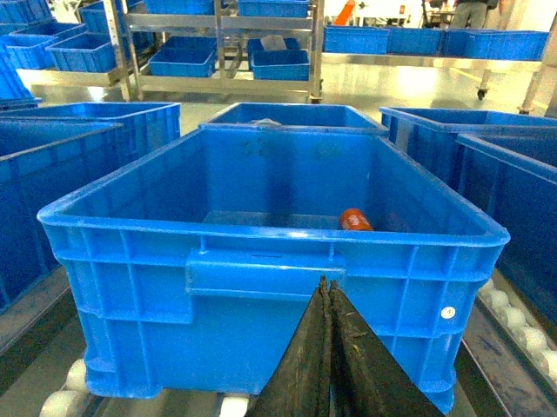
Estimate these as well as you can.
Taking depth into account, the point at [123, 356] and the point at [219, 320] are 0.088 metres apart.
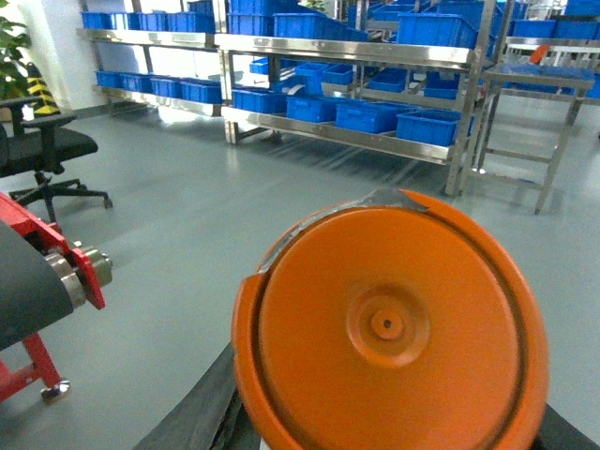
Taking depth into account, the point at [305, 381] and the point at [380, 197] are 0.036 metres apart.
